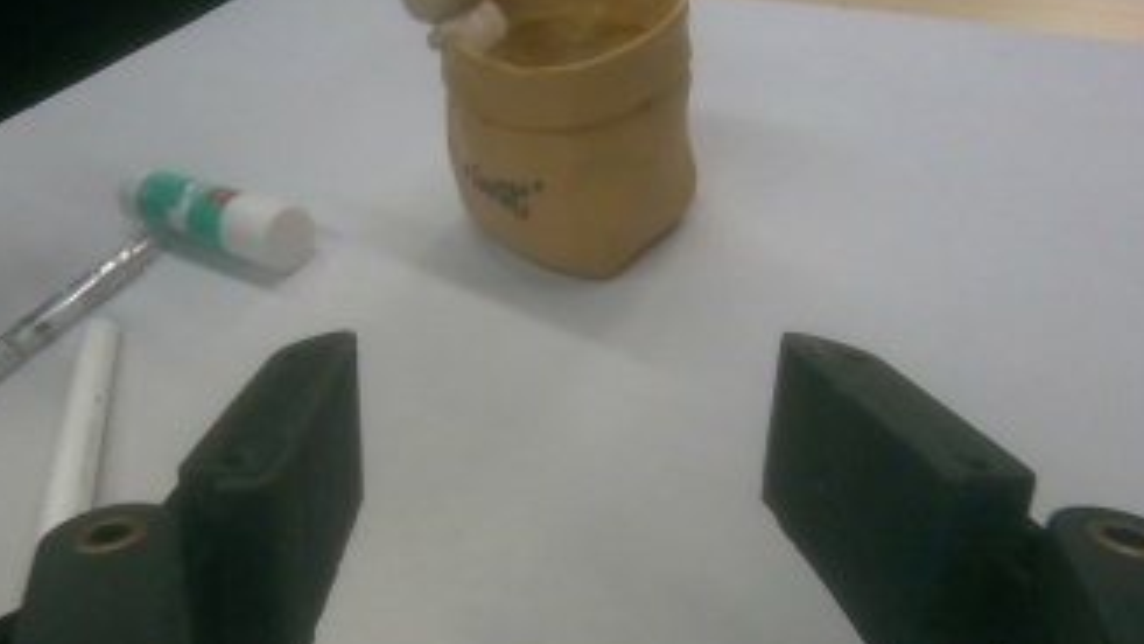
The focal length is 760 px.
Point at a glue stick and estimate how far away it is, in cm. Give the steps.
Position in the image: (257, 229)
Edge pixels: (209, 243), (226, 190)
Apparent span = √((226 − 209)² + (243 − 190)²) = 56 px
Physical span ≈ 2.2 cm
Depth = focal length × physical span ÷ apparent span = 760 × 2.2 ÷ 56 = 29.9 cm
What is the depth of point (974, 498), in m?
0.068
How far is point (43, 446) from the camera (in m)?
0.251
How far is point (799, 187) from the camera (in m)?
0.273
